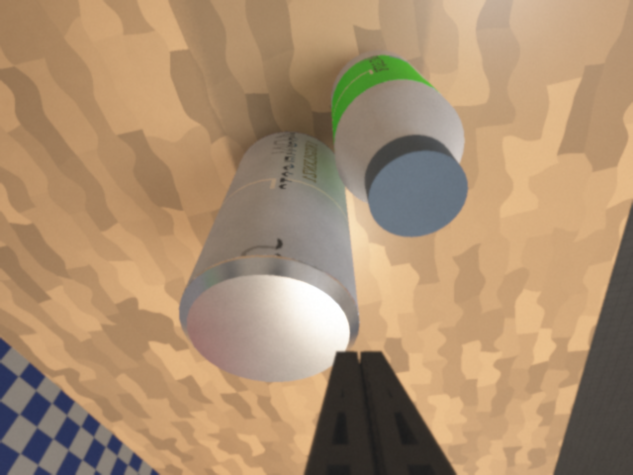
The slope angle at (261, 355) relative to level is 0°.
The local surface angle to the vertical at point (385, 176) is 89°.
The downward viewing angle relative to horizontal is 54°.
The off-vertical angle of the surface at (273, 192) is 0°.
